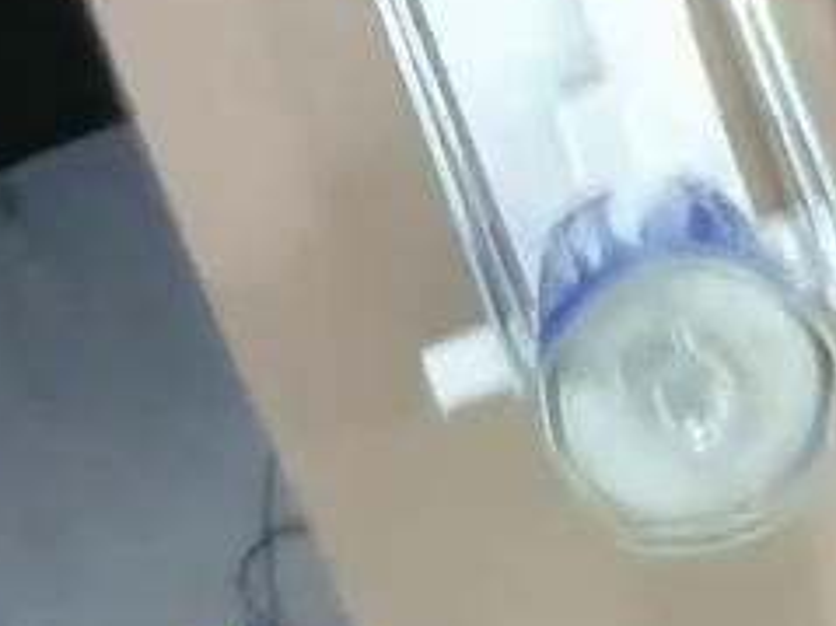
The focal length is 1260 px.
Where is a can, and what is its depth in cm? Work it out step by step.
Position in the image: (687, 365)
Opposite edges: (540, 363), (834, 363)
Span in the image = 834 − 540 = 294 px
True span ≈ 5.0 cm
Distance = focal length × true span ÷ span in the image = 1260 × 5.0 ÷ 294 = 21.4 cm
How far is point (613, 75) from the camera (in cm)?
33.2
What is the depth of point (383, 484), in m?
0.37
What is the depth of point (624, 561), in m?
0.37
